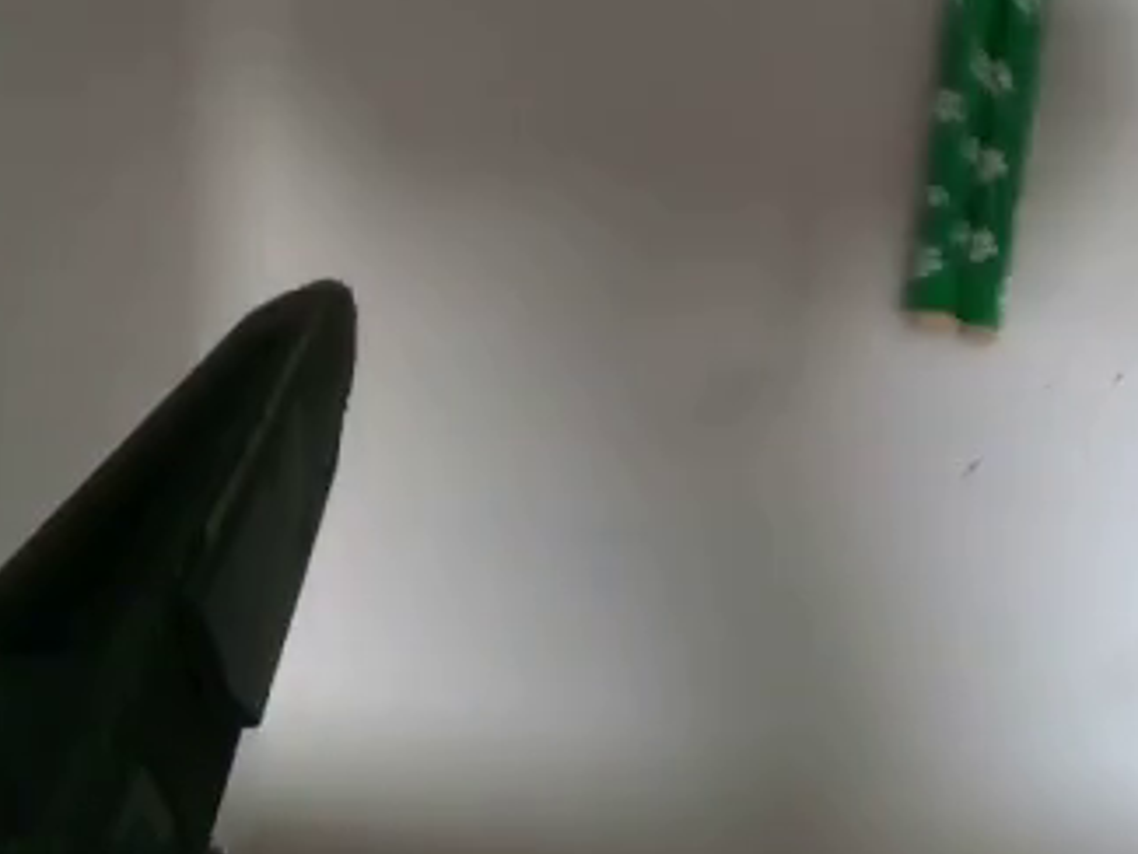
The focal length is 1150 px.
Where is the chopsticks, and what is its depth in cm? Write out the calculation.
Location: (992, 134)
Opposite edges: (943, 12), (1043, 27)
Apparent size = √((1043 − 943)² + (27 − 12)²) = 101 px
True size ≈ 1.6 cm
Depth = focal length × true size / apparent size = 1150 × 1.6 / 101 = 18.2 cm
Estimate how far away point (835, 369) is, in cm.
19.4
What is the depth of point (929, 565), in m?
0.199
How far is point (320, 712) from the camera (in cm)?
20.7
